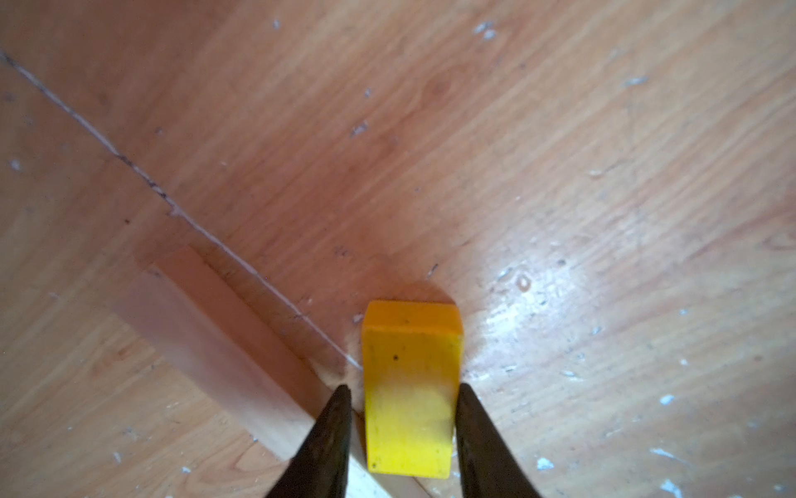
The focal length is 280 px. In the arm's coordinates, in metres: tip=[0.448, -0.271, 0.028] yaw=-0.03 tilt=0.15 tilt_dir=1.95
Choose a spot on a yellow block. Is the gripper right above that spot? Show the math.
Yellow block: pixel (408, 341)
Where the gripper would land: (403, 398)
Gap right in the picture ~ 0.002 m
Gap up in the picture ~ 0.028 m
Picture right, in the arm's axes = (cos(yaw), sin(yaw)) = (cos(-0.03), sin(-0.03)) = (1.000, -0.030)
Picture up, in the arm's axes = (-sin(yaw), cos(yaw)) = (0.030, 1.000)
Move = gap right * picture right + gap up * picture up = 0.002 * (1.000, -0.030) + 0.028 * (0.030, 1.000) = (0.003, 0.028) m
Target = tip + move = (0.448, -0.271) + (0.003, 0.028) = (0.451, -0.243) m
Distance to move = sqrt(0.003**2 + 0.028**2) = 0.028 m
Lined up (within 0.02 m)? 0.028 >= 0.02, so no
